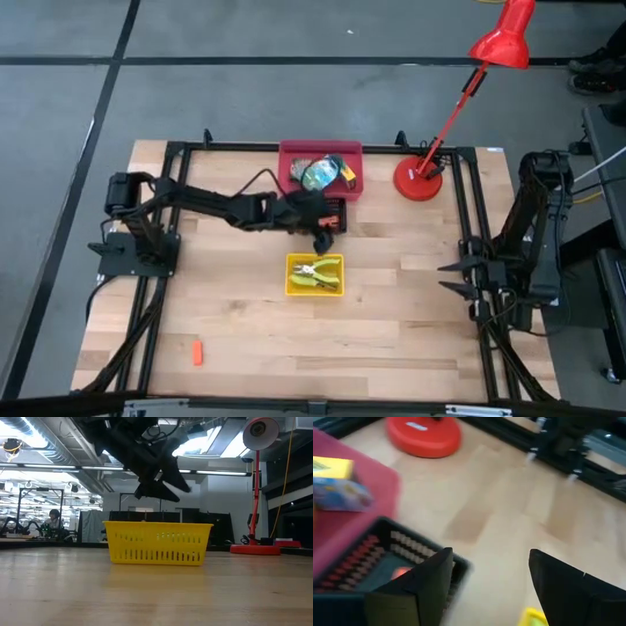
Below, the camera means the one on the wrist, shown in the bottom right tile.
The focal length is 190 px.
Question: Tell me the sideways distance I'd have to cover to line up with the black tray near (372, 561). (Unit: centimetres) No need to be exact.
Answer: Around 13cm left.

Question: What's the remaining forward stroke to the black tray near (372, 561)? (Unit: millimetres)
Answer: 89mm.

